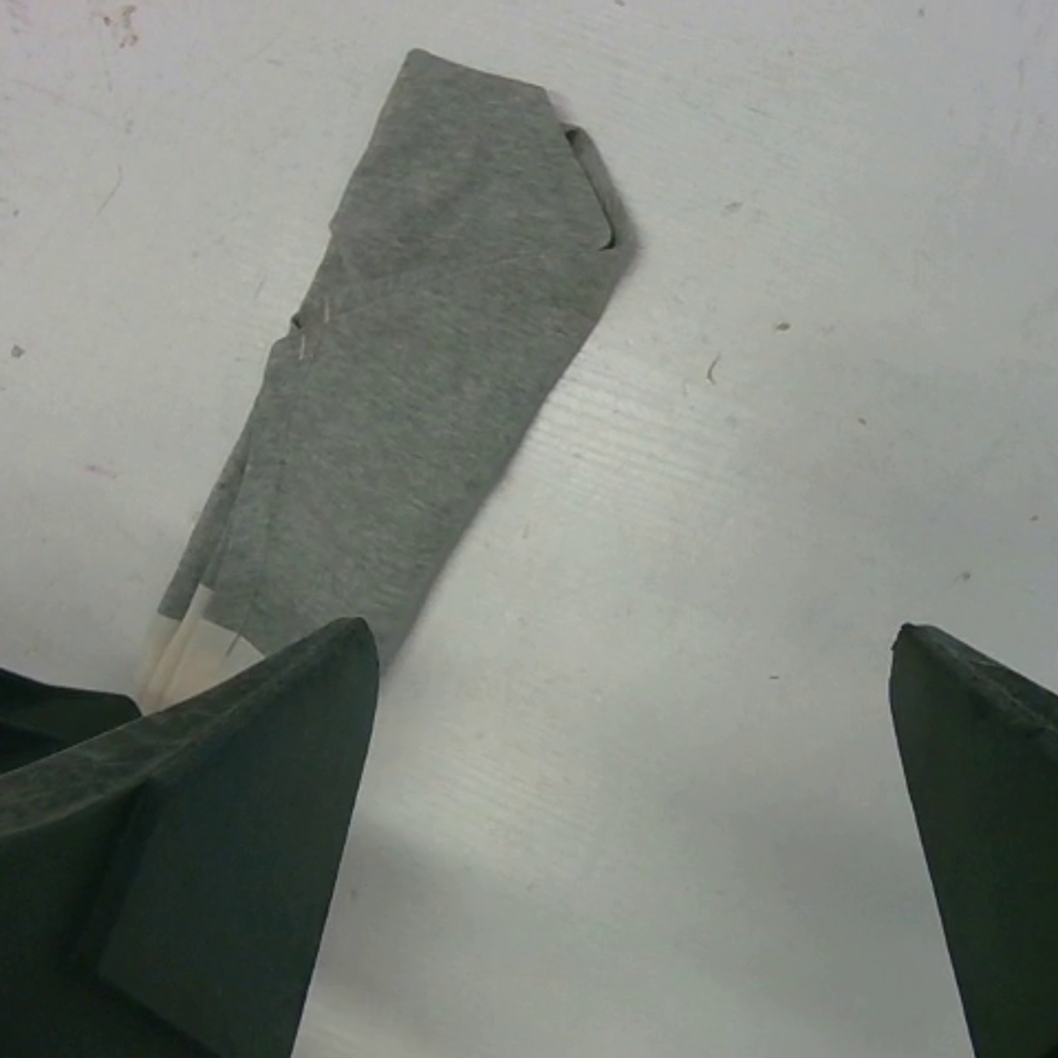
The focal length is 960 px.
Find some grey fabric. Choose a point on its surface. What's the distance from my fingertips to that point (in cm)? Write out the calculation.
Where the fingertips would meet: pixel (630, 645), depth ≈ 14.9 cm
Grey fabric: pixel (479, 254), depth ≈ 34.2 cm
Forward = object depth - fingertip depth = 34.2 - 14.9 = 19.3 cm
Right of the fingertips ≈ -5.8 cm
Down from the fingertips ≈ -11.6 cm
Total distance = √(forward² + right² + down²) = √(19.3² + (-5.8)² + (-11.6)²) = 23.3 cm
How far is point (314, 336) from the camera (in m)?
0.34
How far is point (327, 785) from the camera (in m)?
0.12
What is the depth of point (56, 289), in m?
0.35
